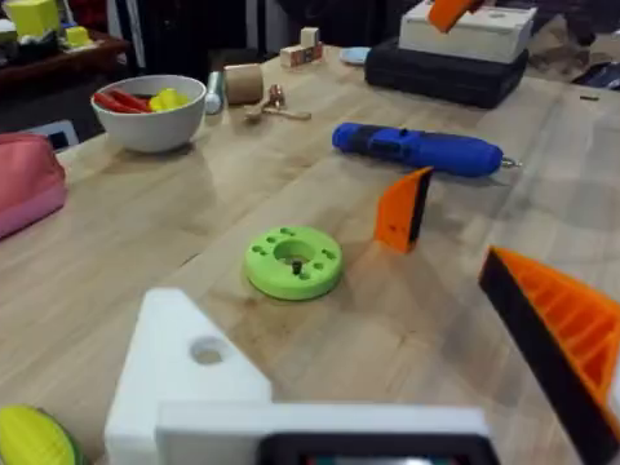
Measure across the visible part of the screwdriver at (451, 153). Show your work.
Actual span ≈ 23.5 cm
Edge pixels: (334, 134), (521, 165)
Span in the image = √((521 − 334)² + (165 − 134)²) = 190 px
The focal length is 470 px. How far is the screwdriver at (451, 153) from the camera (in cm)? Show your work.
Depth = focal length × actual span ÷ span in the image = 470 × 23.5 ÷ 190 = 58.1 cm
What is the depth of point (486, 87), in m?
0.72
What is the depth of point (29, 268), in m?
0.46
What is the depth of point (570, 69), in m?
1.18
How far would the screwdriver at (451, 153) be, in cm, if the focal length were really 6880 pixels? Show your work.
Depth = focal length × actual span ÷ span in the image = 6880 × 23.5 ÷ 190 = 850.9 cm
